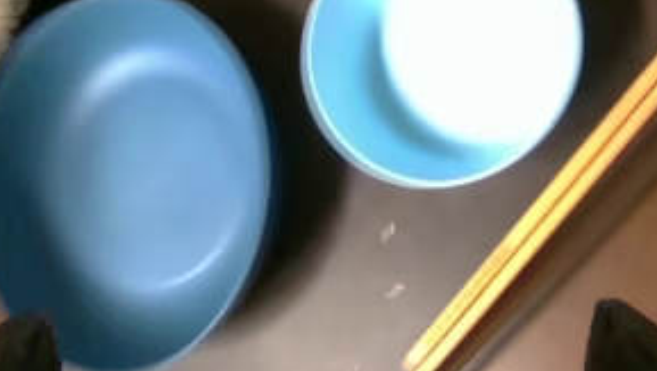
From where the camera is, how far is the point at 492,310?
1.130 feet

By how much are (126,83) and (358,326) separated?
0.653 feet

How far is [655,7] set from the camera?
319mm

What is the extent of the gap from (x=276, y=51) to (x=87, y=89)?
0.414 ft

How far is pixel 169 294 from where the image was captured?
1.382 ft

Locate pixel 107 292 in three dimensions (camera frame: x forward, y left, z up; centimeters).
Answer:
(43.9, 12.8, -6.1)

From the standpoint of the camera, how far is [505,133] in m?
0.341

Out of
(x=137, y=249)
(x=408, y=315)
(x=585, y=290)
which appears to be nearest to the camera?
(x=585, y=290)

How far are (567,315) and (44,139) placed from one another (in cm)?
31.4

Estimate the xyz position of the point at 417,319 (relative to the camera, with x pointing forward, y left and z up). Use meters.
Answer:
(0.362, -0.042, -0.063)

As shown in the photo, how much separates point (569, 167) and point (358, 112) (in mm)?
101

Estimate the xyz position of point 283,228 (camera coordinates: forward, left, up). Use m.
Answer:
(0.395, 0.024, -0.022)

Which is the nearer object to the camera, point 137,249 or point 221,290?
point 221,290

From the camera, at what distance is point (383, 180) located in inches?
14.63

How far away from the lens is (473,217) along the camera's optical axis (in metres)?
0.351

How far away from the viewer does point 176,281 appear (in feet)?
1.383

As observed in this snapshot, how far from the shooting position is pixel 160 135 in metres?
0.430

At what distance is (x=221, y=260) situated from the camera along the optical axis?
40.7 centimetres

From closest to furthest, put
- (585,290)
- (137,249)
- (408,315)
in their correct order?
(585,290) → (408,315) → (137,249)

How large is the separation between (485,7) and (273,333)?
7.75 inches

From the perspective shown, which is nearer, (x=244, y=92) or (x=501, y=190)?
(x=501, y=190)

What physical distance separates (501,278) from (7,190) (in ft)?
0.962

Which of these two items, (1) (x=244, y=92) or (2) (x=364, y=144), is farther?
(1) (x=244, y=92)
